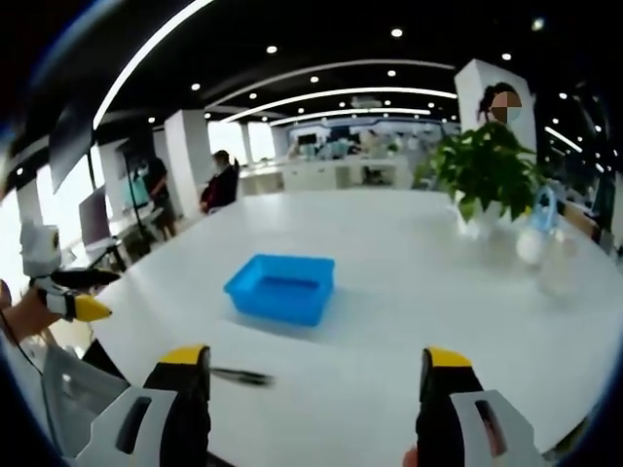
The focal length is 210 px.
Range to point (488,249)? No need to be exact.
0.4 m from the camera.
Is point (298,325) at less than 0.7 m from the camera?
yes
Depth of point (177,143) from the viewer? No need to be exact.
Estimated at 2.8 m.
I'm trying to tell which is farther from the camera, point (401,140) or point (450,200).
The farther one is point (401,140).
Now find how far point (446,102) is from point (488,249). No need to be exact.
About 5.5 m apart.
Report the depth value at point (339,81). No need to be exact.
Somewhere near 3.2 m.
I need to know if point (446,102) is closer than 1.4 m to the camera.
no
